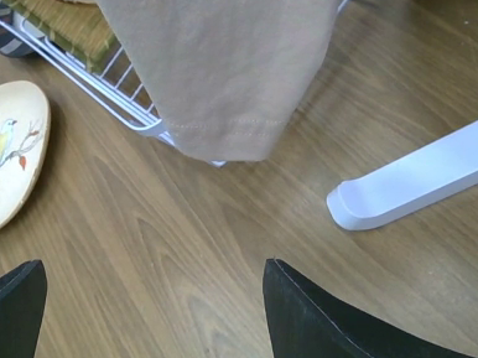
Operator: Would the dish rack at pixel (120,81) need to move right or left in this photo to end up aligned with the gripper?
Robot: Right.
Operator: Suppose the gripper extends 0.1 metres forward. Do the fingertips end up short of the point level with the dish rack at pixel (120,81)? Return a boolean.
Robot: True
